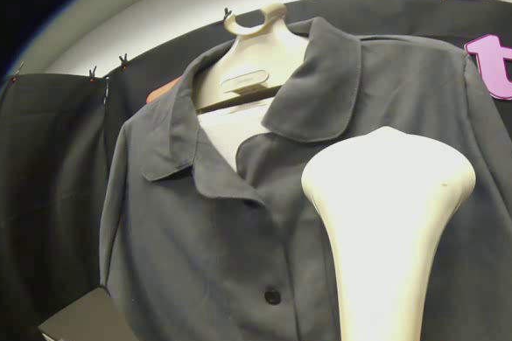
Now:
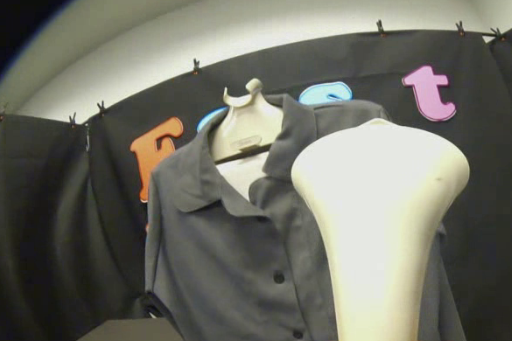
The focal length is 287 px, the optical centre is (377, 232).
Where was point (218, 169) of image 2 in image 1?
[199, 120]
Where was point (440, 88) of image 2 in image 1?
[507, 63]
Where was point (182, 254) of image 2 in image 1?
[145, 241]
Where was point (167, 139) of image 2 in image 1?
hidden
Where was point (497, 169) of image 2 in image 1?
out of view
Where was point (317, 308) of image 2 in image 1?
out of view
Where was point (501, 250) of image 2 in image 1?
out of view
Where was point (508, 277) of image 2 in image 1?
out of view
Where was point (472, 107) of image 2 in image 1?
out of view
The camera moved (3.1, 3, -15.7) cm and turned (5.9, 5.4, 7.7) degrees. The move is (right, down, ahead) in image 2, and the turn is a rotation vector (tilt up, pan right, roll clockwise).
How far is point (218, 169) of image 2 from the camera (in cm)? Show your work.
Match in image 1: (199, 120)
Lens distortion: too large to triangulate
Depth by eye ≈ 36.9 cm
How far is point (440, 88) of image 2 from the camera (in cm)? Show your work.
Match in image 1: (507, 63)
Lens distortion: too large to triangulate
Depth by eye ≈ 102.1 cm
